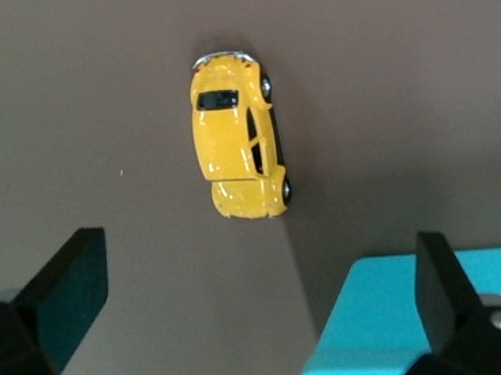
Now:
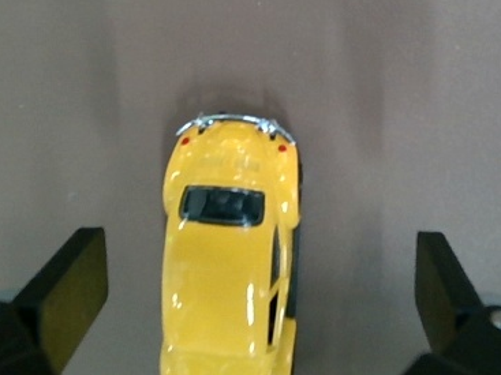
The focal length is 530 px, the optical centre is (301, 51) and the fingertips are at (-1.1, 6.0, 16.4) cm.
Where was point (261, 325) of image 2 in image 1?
[250, 160]
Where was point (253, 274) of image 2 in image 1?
[239, 133]
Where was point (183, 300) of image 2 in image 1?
[206, 150]
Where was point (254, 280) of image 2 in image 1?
[241, 136]
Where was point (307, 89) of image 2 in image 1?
[261, 30]
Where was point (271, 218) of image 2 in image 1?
[244, 103]
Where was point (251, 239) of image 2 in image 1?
[233, 115]
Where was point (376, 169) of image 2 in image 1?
[310, 71]
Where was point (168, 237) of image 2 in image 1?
[195, 122]
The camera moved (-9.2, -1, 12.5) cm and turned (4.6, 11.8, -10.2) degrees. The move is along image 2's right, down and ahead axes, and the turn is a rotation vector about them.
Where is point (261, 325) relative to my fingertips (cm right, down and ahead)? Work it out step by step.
Match in image 1: (250, 160)
Lens distortion: small
Corrected for the turn = (250, 160) rotated by (-4.6, -11.8, 10.2) degrees = (110, 190)
Disparity in x = 110 - 261 = -151 px
Pixels from centre = 110 - 301 = -191 px
Depth = (focal length * move right - pixels from centre * move ahead) / disparity = (530 * (-9.2) - (-191) * 12.5) / (-151) = (-4876 - (-2387.5)) / (-151) = -2488.5 / (-151) = 16.5 cm
Right of the camera = (x - centre x) * depth / focal length = (261 - 301) * 16.5 / 530 = -1.2 cm
Down from the camera = (y - centre y) * depth / focal length = (325 - 51) * 16.5 / 530 = 8.5 cm
Offset = (right, down, depth) - fingertips = (-1.2, 8.5, 16.5) - (-1.1, 6.0, 16.4) = (-0.1, 2.5, 0.1) cm
Between the fingers? no
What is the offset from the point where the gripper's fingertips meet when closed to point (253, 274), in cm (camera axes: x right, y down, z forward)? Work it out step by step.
Match in image 1: (239, 133)
Lens distortion: small
Corrected for the turn = (239, 133) rotated by (-4.6, -11.8, 10.2) degrees = (104, 159)
Disparity in x = 104 - 253 = -149 px
Pixels from centre = 104 - 301 = -197 px
Depth = (focal length * move right - pixels from centre * move ahead) / disparity = (530 * (-9.2) - (-197) * 12.5) / (-149) = (-4876 - (-2462.5)) / (-149) = -2413.5 / (-149) = 16.2 cm
Right of the camera = (x - centre x) * depth / focal length = (253 - 301) * 16.2 / 530 = -1.5 cm
Down from the camera = (y - centre y) * depth / focal length = (274 - 51) * 16.2 / 530 = 6.8 cm
Offset = (right, down, depth) - fingertips = (-1.5, 6.8, 16.2) - (-1.1, 6.0, 16.4) = (-0.4, 0.8, -0.2) cm
Between the fingers? yes
